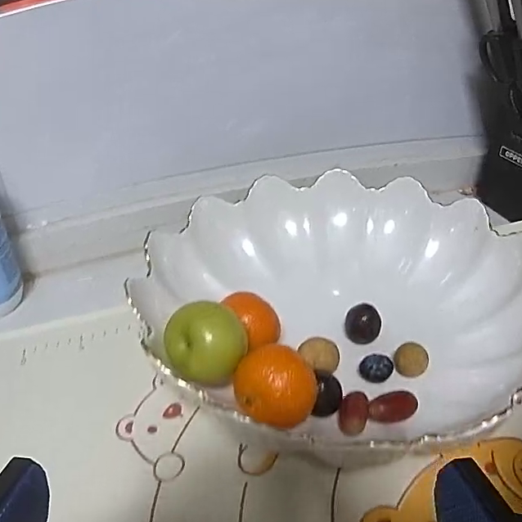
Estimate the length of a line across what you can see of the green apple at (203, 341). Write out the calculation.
Real size ≈ 4.5 cm
Endpoints: (167, 321), (238, 361)
Apparent size = √((238 - 167)² + (361 - 321)²) = 81 px
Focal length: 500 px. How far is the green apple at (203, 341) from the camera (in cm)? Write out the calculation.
Depth = focal length × real size / apparent size = 500 × 4.5 / 81 = 27.8 cm
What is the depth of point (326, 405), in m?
0.29
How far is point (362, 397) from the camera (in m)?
0.29
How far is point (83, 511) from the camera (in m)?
0.27
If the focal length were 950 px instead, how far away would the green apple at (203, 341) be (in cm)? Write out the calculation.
Depth = focal length × real size / apparent size = 950 × 4.5 / 81 = 52.8 cm
